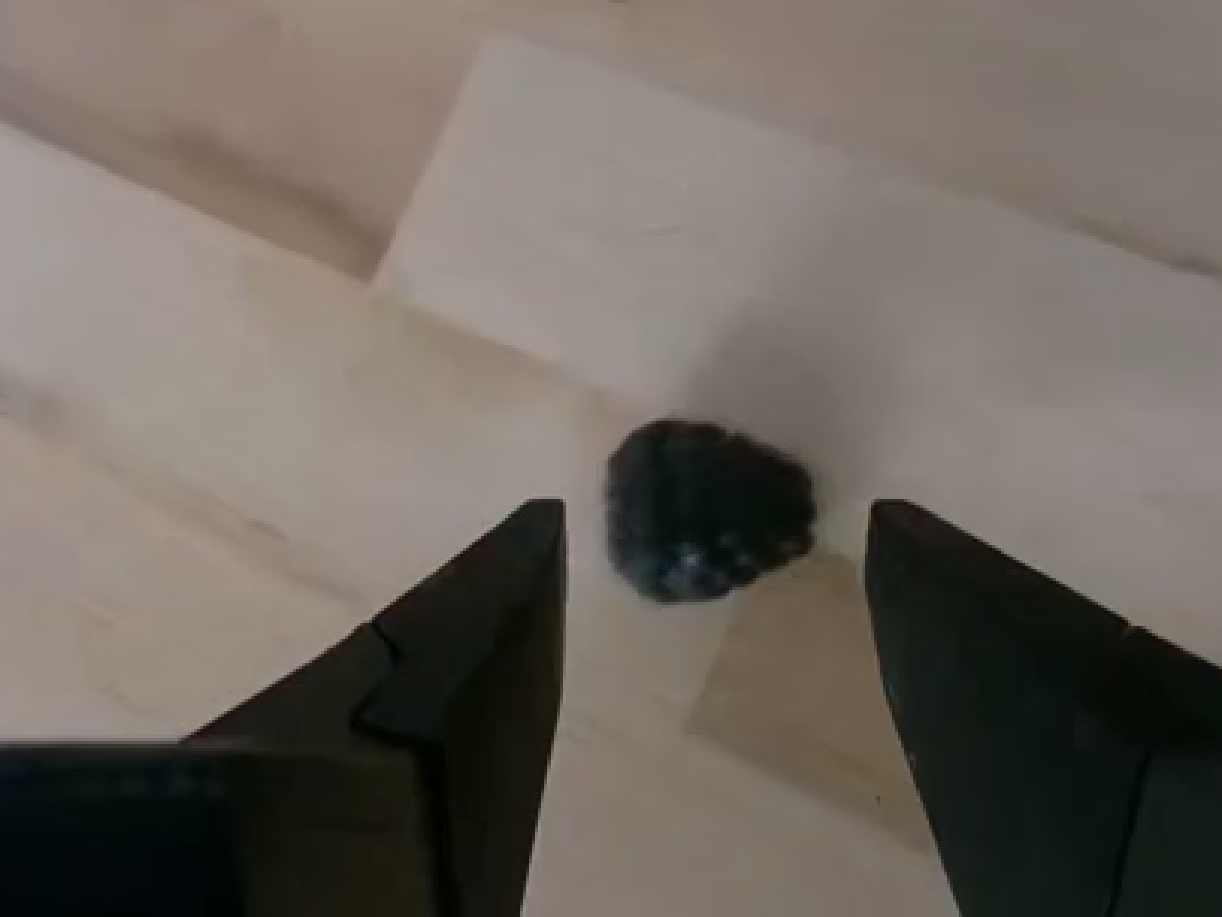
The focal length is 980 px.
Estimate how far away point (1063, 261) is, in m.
0.128
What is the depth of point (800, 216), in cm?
13.6
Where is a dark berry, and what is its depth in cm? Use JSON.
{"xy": [706, 509], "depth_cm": 11.6}
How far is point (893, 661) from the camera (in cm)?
9.7
